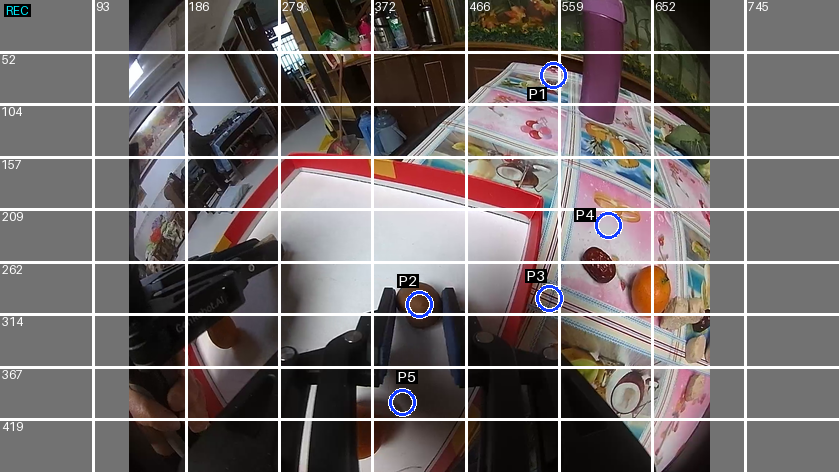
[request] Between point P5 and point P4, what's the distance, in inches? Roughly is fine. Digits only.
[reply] 8
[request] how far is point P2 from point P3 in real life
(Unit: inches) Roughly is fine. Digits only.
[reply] 3
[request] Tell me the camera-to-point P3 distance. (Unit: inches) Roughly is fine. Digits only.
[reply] 5
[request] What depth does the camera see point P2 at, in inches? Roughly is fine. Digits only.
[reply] 4
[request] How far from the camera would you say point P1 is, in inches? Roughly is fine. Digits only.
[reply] 12
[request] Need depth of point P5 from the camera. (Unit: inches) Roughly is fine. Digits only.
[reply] 4
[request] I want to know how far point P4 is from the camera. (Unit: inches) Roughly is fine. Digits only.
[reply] 5
